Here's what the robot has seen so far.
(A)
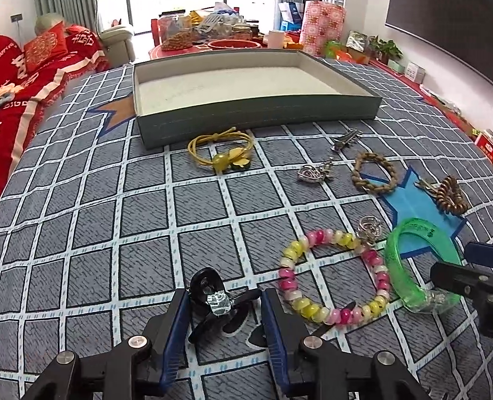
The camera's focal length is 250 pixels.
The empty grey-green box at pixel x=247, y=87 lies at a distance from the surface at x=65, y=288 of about 30.6 cm.
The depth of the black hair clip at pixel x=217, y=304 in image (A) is 10.5 cm.
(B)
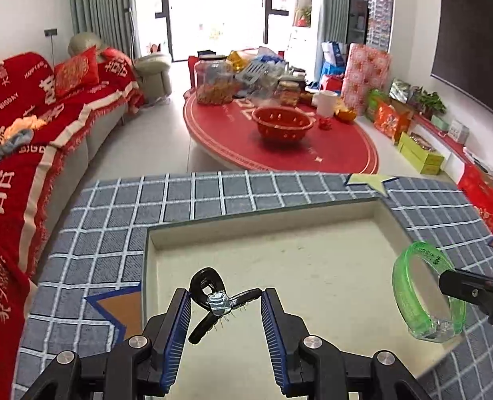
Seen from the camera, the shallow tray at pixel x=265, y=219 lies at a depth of 26.5 cm.
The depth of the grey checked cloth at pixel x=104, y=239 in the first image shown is 14.3 cm.
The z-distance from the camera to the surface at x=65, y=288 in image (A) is 11.7 cm.
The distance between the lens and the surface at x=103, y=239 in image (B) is 26.4 cm.
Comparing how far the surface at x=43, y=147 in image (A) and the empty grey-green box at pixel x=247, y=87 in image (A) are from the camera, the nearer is the surface at x=43, y=147 in image (A).
